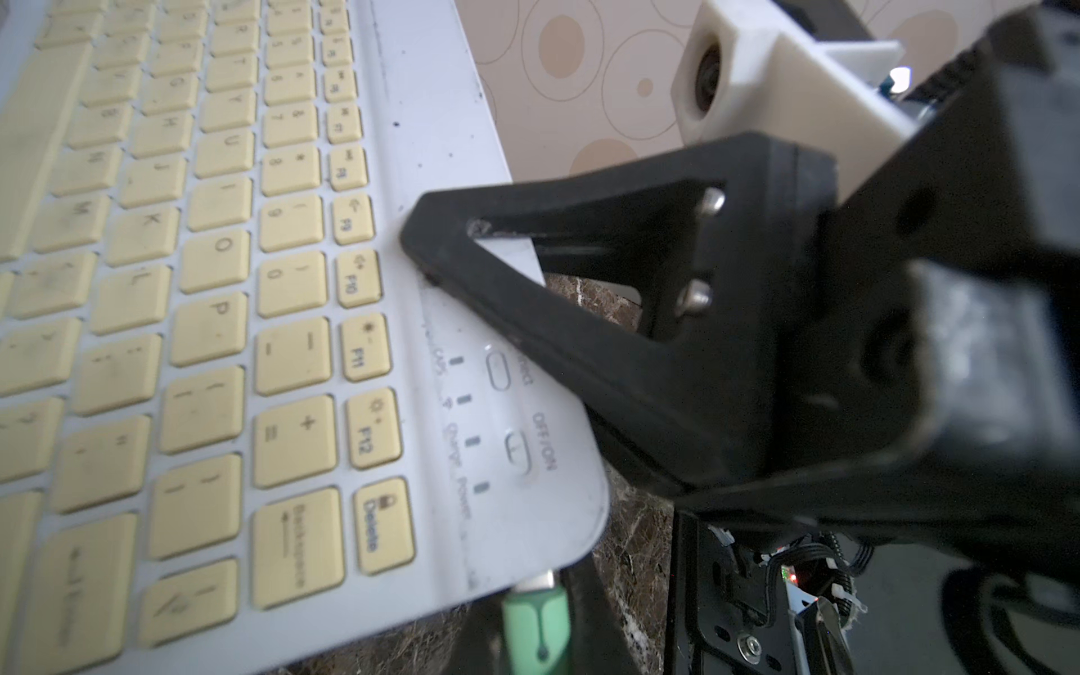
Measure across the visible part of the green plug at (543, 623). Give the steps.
Actual size: about 1.2 cm
Edge pixels: (503, 627), (570, 622)
Apparent size = sqrt((570 - 503)^2 + (627 - 622)^2) = 67 px
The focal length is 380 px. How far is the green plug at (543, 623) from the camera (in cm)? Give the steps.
Depth = focal length * actual size / apparent size = 380 * 1.2 / 67 = 6.8 cm
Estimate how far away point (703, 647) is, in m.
0.234
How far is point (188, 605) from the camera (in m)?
0.062
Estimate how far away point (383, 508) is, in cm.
6.8
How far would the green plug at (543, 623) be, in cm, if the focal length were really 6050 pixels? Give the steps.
Depth = focal length * actual size / apparent size = 6050 * 1.2 / 67 = 108.4 cm
